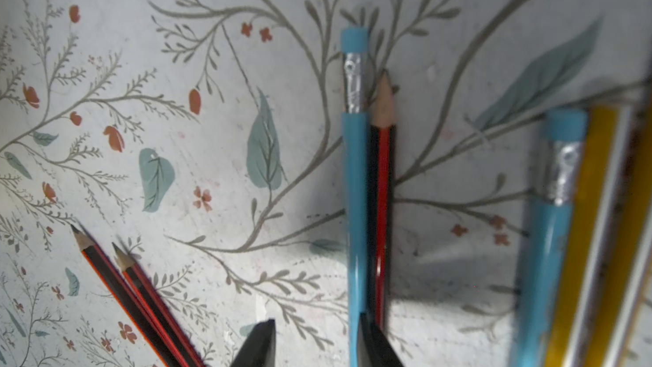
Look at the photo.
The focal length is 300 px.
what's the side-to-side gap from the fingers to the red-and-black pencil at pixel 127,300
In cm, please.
10.9 left
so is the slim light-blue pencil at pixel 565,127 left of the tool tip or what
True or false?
False
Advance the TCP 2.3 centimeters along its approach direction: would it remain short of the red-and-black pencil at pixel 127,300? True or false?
True
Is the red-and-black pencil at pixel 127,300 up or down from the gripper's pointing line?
down
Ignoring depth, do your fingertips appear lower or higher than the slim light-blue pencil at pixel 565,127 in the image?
Lower
